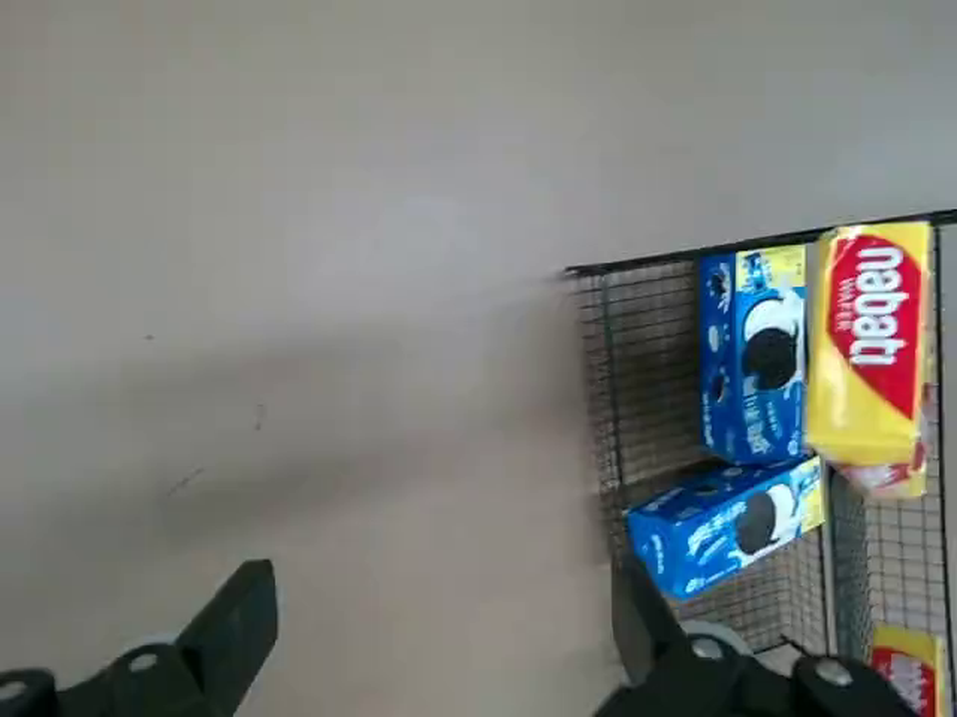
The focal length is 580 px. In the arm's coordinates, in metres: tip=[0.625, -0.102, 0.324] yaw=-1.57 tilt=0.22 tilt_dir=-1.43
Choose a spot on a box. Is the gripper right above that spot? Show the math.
Box: at (715, 523)
Spot straight below the gripper: (387, 397)
Gap right in the image: about 0.231 m
Gap up in the image: about -0.089 m
Image right, in the arm's axes = (cos(yaw), sin(yaw)) = (cos(-1.57), sin(-1.57)) = (0.001, -1.000)
Image up, in the arm's axes = (-sin(yaw), cos(yaw)) = (1.000, 0.001)
Move = gap right * image right + gap up * image up = 0.231 * (0.001, -1.000) + (-0.089) * (1.000, 0.001) = (-0.089, -0.231) m
Target = tip + move = (0.625, -0.102) + (-0.089, -0.231) = (0.536, -0.333) m
Length of the move = sqrt((-0.089)^2 + (-0.231)^2) = 0.248 m
Lined up (within 0.02 m)? 0.248 >= 0.02, so no
